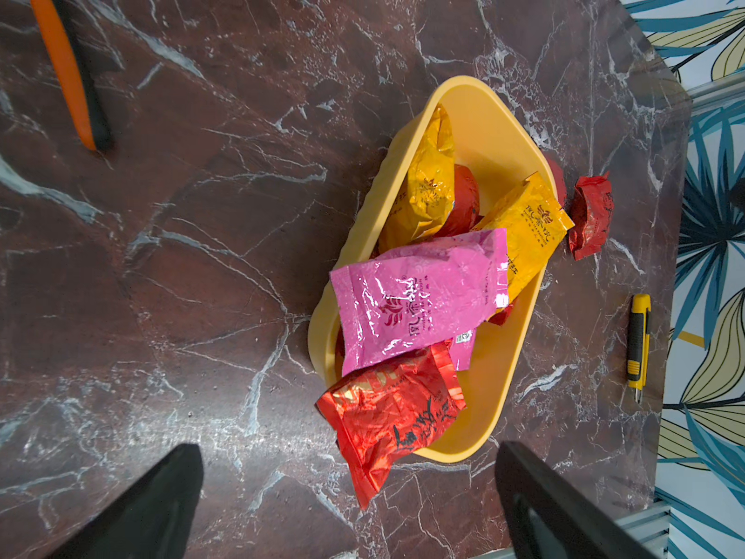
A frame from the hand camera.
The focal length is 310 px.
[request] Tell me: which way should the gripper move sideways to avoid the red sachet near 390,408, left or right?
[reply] Left.
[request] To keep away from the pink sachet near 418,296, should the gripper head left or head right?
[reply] Left.
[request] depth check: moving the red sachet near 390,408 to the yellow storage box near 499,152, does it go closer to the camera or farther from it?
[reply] Farther.
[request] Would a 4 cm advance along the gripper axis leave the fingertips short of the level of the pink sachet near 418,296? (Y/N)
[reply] Y.
